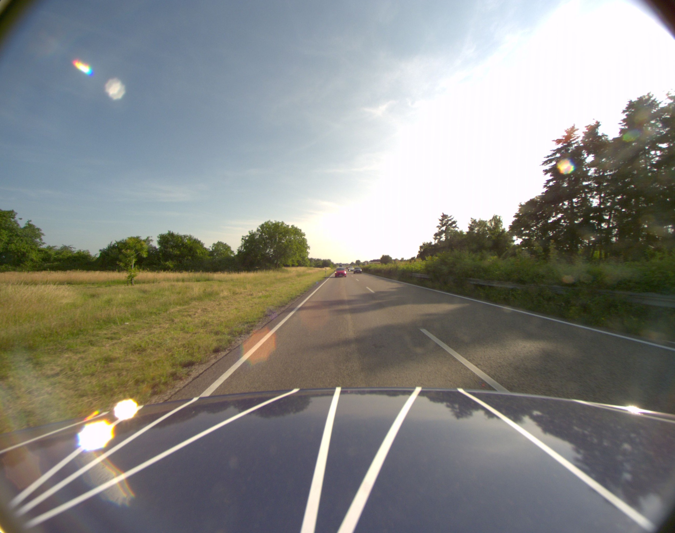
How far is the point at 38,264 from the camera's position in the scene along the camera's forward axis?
38.6 metres

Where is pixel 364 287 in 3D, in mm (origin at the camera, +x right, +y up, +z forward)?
(1986, -1401, 18543)

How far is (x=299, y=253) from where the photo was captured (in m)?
45.5

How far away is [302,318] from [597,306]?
26.0 ft

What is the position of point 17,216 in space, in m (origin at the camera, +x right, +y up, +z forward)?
(-56.59, 9.32, 41.78)

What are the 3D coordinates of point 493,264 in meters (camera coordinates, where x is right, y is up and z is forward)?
(8.71, 0.28, 13.32)

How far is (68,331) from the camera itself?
6.33 m

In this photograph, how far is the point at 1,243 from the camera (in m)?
38.8

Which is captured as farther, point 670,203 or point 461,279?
point 670,203

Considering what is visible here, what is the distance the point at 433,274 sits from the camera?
16.1m

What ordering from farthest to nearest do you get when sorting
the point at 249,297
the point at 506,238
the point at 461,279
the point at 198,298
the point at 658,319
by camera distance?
1. the point at 506,238
2. the point at 249,297
3. the point at 461,279
4. the point at 198,298
5. the point at 658,319

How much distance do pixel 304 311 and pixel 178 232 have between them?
151 ft

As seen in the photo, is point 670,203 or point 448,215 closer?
point 670,203

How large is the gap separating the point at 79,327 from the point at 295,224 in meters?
44.1

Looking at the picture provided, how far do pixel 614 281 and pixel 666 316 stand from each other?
115 cm

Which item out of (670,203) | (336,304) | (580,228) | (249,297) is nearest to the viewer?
(336,304)

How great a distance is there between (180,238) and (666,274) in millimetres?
55118

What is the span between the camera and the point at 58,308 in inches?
354

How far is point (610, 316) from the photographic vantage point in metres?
5.78

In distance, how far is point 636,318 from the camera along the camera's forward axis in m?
5.30

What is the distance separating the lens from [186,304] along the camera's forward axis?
10775mm

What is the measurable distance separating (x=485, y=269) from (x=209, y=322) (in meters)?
11.7

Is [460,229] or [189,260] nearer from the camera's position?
[189,260]
